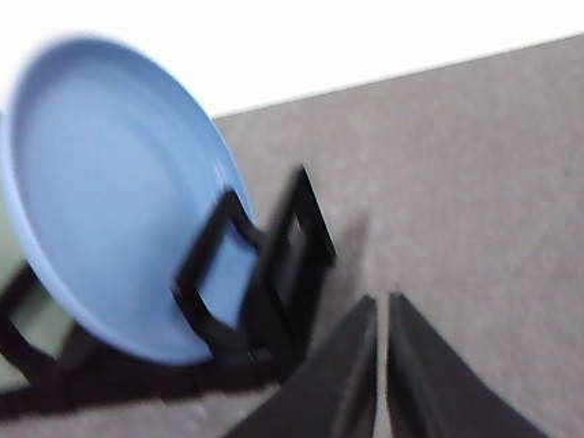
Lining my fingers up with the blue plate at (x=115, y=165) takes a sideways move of 16.2 cm left.
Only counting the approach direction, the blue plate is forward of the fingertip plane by 24.9 cm.
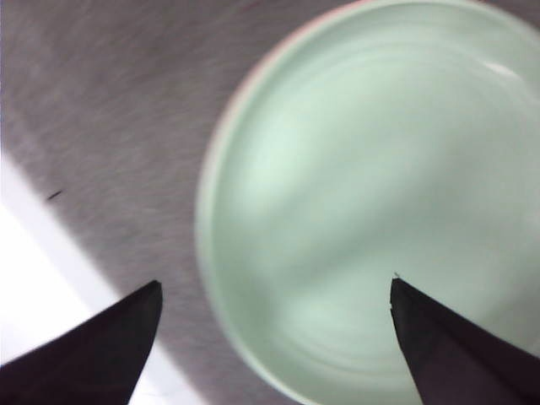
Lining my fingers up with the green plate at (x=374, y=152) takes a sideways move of 5.1 cm right.
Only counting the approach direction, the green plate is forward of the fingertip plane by 9.6 cm.
